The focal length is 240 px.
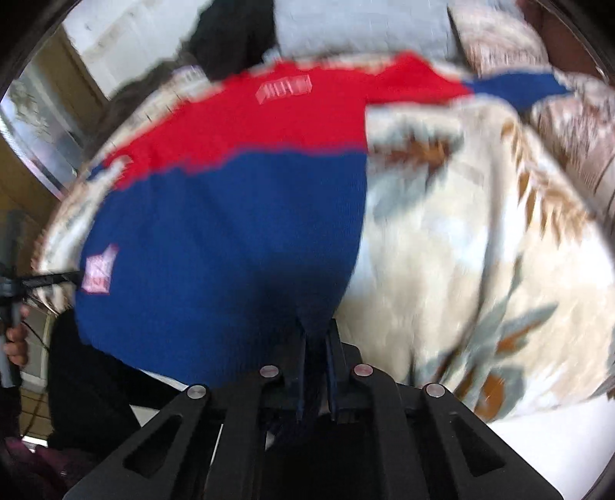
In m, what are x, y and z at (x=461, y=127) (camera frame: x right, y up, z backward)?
(0.177, 0.160, -0.203)

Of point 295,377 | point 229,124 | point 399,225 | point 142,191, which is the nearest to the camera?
point 295,377

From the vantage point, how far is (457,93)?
0.736 feet

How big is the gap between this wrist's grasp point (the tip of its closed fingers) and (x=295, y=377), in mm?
54

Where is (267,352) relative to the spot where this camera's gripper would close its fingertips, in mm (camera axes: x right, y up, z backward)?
(-30, -22, -14)

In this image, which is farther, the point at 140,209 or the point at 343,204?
the point at 140,209

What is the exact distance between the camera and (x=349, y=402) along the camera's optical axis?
0.219 feet

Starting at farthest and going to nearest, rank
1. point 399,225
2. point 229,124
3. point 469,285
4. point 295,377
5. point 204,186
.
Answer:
1. point 229,124
2. point 204,186
3. point 399,225
4. point 469,285
5. point 295,377

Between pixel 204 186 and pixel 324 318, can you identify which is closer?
pixel 324 318

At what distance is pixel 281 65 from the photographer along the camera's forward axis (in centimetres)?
34.0

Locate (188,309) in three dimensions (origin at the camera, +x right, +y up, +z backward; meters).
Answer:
(-0.096, -0.036, -0.164)

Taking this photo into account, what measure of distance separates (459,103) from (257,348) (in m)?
0.355

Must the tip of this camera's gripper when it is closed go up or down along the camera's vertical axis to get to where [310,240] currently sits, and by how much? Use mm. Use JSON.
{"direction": "up", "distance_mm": 52}

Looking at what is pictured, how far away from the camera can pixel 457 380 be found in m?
0.118

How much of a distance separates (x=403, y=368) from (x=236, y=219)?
0.549 ft

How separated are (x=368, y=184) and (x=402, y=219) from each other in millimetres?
46

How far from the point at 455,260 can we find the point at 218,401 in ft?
0.520

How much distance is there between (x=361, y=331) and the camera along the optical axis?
14.6 cm

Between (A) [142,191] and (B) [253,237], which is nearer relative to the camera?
(B) [253,237]

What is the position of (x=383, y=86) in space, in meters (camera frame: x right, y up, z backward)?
(0.101, 0.245, -0.250)

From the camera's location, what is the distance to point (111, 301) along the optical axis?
185mm

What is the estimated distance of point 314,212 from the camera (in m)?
0.173

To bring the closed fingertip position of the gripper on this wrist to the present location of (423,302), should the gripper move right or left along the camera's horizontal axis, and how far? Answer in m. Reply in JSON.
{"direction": "right", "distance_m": 0.071}

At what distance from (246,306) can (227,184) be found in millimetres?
120

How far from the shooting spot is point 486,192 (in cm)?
14.8

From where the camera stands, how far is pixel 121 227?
0.745 ft

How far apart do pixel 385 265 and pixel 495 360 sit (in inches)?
4.15
